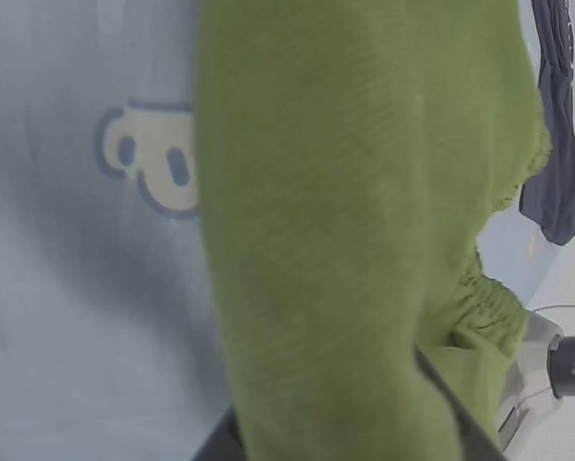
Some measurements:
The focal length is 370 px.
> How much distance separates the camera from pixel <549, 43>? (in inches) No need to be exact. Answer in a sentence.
The camera is 14 inches from pixel <549, 43>.
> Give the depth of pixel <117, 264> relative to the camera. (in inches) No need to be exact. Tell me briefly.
Roughly 5 inches.
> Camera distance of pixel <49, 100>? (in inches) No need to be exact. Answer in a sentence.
Pixel <49, 100> sits about 4 inches away.
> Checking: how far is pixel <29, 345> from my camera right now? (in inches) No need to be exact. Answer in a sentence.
It's roughly 4 inches from the lens.
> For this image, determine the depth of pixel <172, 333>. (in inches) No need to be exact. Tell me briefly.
Roughly 5 inches.
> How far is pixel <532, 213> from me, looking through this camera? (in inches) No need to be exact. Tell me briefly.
Depth: 16 inches.
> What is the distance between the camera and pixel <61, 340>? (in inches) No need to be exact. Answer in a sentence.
Pixel <61, 340> sits about 5 inches away.
